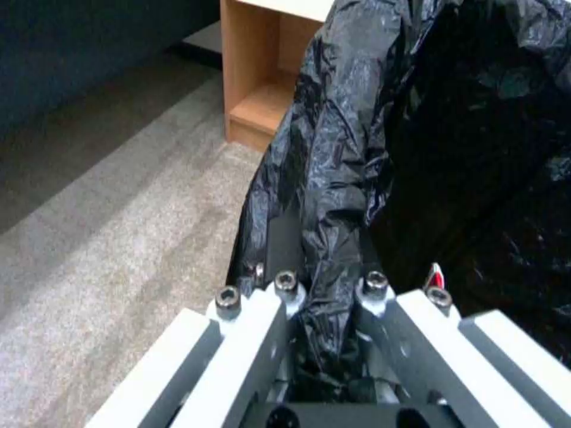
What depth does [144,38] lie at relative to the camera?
60.4cm

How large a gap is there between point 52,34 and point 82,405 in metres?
0.412

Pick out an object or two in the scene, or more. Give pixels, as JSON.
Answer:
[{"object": "crinkly black bag", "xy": [368, 148]}]

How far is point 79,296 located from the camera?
48.2cm

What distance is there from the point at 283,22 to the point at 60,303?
0.792 metres

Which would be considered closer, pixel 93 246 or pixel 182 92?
pixel 93 246

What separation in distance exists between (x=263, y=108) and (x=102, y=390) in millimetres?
598

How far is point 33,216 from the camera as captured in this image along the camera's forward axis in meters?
0.579

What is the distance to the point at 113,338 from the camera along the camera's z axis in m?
0.444

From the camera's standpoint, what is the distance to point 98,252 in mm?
541

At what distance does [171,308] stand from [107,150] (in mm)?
430

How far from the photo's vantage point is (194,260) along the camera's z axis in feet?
1.813

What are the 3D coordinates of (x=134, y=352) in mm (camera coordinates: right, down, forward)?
(-230, 160, 438)

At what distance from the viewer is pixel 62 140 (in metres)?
0.737

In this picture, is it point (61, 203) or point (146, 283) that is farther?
point (61, 203)

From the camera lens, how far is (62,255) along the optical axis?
52.9 cm

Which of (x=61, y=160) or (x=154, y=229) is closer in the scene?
(x=154, y=229)

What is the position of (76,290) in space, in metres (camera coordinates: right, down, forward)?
(-0.357, 0.100, 0.489)
